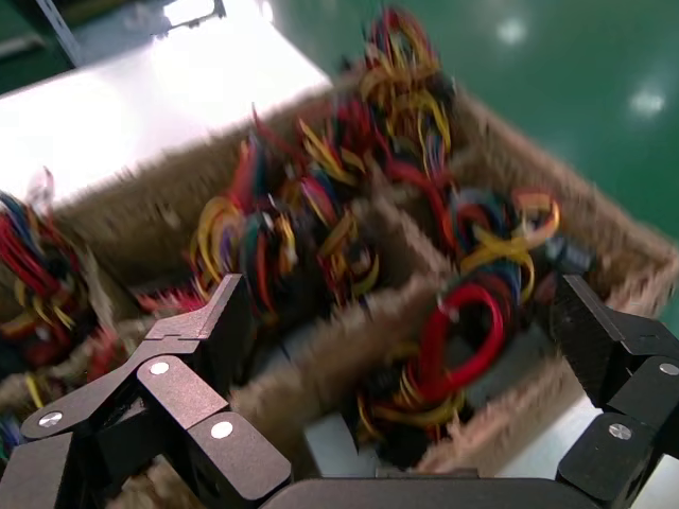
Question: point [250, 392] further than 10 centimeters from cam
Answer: Yes

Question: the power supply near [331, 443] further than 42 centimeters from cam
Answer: No

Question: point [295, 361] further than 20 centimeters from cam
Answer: Yes

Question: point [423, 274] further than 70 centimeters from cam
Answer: No

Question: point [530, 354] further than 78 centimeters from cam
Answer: No

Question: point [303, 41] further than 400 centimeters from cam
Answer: No

